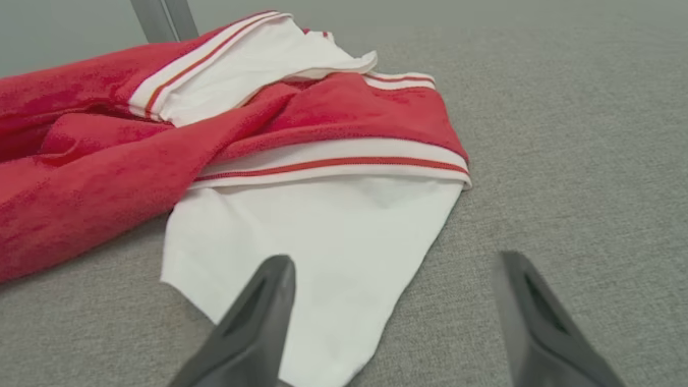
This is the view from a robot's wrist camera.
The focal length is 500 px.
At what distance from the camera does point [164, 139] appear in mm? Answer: Looks like 245 mm.
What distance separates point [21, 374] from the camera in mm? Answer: 199 mm from the camera.
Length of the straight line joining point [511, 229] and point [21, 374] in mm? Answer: 211 mm or so.
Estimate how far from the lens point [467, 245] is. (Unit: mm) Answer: Approximately 216 mm.
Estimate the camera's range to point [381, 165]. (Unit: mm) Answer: Looks like 239 mm.
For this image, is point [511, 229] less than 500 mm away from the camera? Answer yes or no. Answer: Yes.
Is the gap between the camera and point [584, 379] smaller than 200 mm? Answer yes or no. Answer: Yes.
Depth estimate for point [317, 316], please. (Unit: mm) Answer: 191 mm from the camera.
